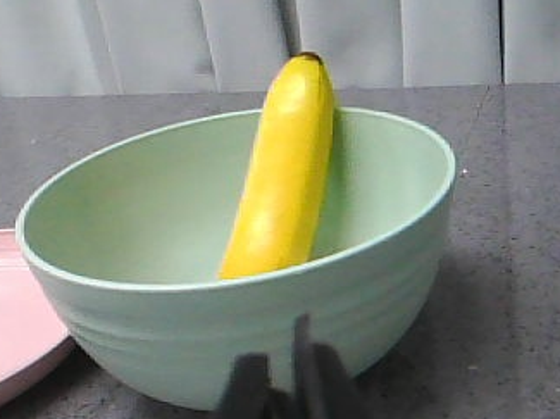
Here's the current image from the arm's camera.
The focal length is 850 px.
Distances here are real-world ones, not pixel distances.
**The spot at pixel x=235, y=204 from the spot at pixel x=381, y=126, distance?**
Approximately 4.0 in

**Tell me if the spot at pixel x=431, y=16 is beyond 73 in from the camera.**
Nope

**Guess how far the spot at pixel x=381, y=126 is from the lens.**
Approximately 17.5 in

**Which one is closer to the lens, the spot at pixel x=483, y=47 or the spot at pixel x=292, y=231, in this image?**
The spot at pixel x=292, y=231

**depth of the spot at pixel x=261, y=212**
Approximately 16.7 in

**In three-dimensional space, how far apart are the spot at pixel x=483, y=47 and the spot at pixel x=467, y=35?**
Approximately 0.7 in

